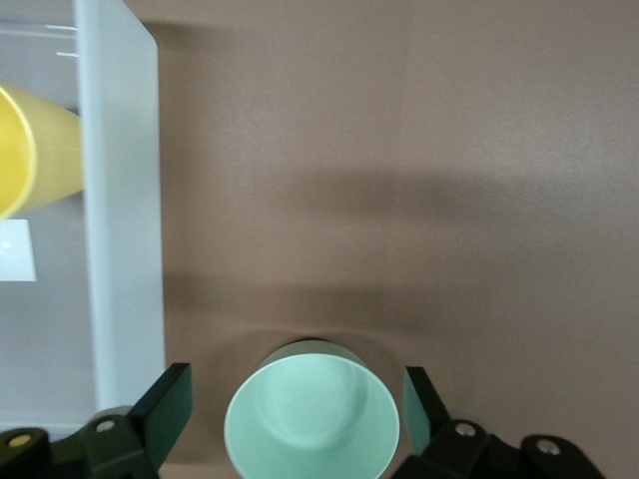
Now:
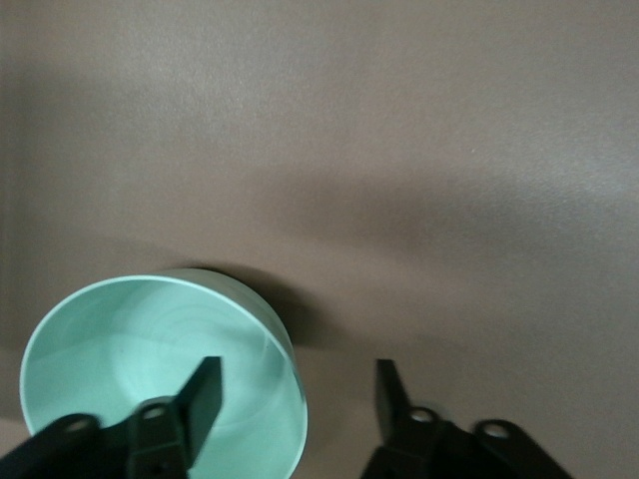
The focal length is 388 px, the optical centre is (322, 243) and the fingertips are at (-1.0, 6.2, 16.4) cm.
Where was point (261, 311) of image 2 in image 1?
[346, 354]
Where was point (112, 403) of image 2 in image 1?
[265, 442]
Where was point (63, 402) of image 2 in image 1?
[243, 448]
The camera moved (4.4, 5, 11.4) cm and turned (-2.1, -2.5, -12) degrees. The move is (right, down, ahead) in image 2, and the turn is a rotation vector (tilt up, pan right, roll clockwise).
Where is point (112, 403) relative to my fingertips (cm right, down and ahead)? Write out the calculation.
In image 1: (265, 442)
Lens distortion: small
Without the rotation = (265, 442) rotated by (2.1, 2.5, 12) degrees = (245, 409)
Disparity in x = 245 - 112 = 133 px
Pixels from centre = 245 - 322 = -77 px
Depth = (focal length * move right - pixels from centre * move ahead) / disparity = (388 * 4.4 - (-77) * 11.4) / 133 = (1707.2 - (-877.8)) / 133 = 2585 / 133 = 19.4 cm
Right of the camera ~ -10.6 cm
Down from the camera ~ 8.1 cm
Offset = (right, down, depth) - fingertips = (-10.6, 8.1, 19.4) - (-1.0, 6.2, 16.4) = (-9.6, 1.9, 3.0) cm
Would closing now pinch that exact spot? no
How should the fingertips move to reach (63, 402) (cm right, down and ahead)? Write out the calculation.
In image 1: (243, 448)
Lens distortion: small
Without the rotation = (243, 448) rotated by (2.1, 2.5, 12) degrees = (223, 410)
Disparity in x = 223 - 63 = 160 px
Pixels from centre = 223 - 322 = -99 px
Depth = (focal length * move right - pixels from centre * move ahead) / disparity = (388 * 4.4 - (-99) * 11.4) / 160 = (1707.2 - (-1128.6)) / 160 = 2835.8 / 160 = 17.7 cm
Right of the camera ~ -11.9 cm
Down from the camera ~ 7.4 cm
Offset = (right, down, depth) - fingertips = (-11.9, 7.4, 17.7) - (-1.0, 6.2, 16.4) = (-10.9, 1.2, 1.3) cm
Would closing now pinch that exact spot? no
